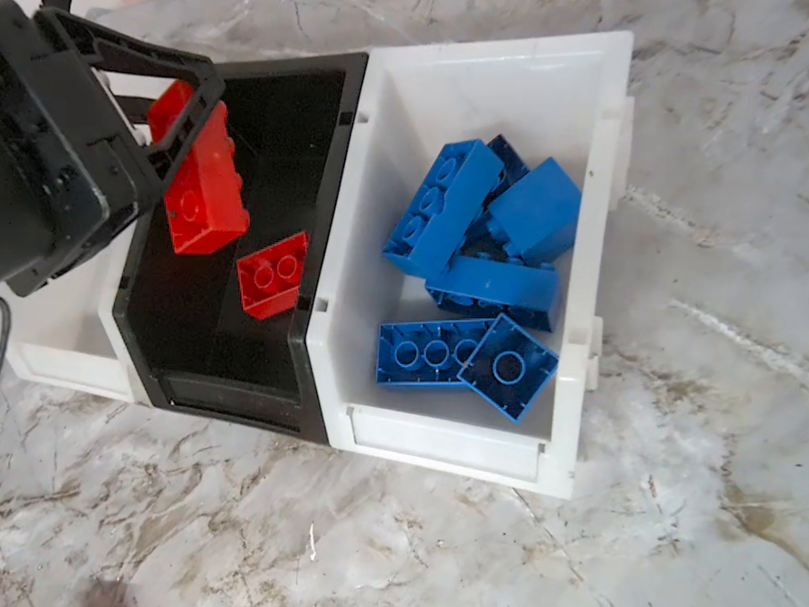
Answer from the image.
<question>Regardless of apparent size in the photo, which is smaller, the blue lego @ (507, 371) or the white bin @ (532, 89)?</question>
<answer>The blue lego</answer>
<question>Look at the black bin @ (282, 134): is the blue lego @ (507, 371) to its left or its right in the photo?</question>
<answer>Right</answer>
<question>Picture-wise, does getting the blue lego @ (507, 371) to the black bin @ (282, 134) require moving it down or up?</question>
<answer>Up</answer>
